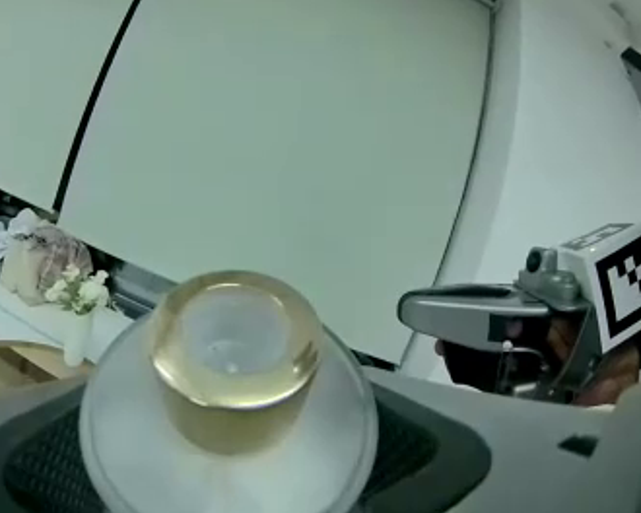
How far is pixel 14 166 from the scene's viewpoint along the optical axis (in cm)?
90.7

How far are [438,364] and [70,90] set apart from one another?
2093mm

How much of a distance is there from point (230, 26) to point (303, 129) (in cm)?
60.6

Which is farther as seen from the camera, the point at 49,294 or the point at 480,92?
the point at 480,92

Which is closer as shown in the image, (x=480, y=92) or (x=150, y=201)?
(x=150, y=201)

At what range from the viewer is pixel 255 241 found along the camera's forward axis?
121.2 centimetres

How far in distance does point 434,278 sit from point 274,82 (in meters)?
1.127

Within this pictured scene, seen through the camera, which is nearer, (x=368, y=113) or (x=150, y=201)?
(x=150, y=201)

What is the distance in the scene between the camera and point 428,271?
138.2 centimetres

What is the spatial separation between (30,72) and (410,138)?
6.430 ft

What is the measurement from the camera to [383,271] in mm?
1337

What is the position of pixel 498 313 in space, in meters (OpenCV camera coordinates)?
(0.120, 0.039, 0.196)

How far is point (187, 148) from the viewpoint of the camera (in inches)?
43.44

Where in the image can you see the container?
(228, 401)

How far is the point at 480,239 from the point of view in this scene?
122.7 cm

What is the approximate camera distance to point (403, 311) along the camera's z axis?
0.736ft

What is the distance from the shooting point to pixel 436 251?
1.378 metres

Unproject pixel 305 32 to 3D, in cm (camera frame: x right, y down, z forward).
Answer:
(-0.8, -100.9, 113.7)
